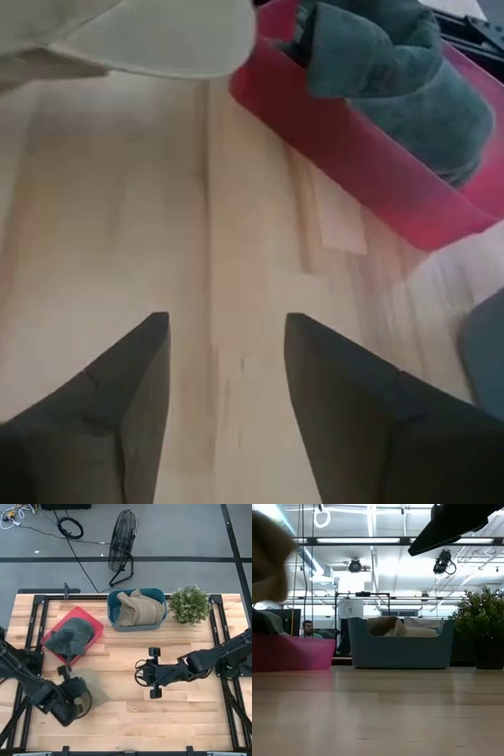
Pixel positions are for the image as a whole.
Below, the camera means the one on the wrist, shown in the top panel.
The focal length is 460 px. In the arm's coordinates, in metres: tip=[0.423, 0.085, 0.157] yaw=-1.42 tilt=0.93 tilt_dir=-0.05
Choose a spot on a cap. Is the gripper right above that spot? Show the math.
Cap: at (83, 35)
Spot straight below the gripper: (129, 444)
Offset right in the image ≈ -0.052 m
Offset up in the image ≈ 0.163 m
Image right, in the arm's axes = (cos(yaw), sin(yaw)) = (cos(-1.42), sin(-1.42)) = (0.150, -0.989)
Image up, in the arm's axes = (-sin(yaw), cos(yaw)) = (0.989, 0.150)
Move = offset right × image right + offset up × image up = -0.052 × (0.150, -0.989) + 0.163 × (0.989, 0.150) = (0.153, 0.076) m
Goal = tip + move = (0.423, 0.085) + (0.153, 0.076) = (0.576, 0.161) m
Length of the move = √(0.153² + 0.076²) = 0.171 m
Lined up (within 0.02 m)? 0.171 ≥ 0.02, so no
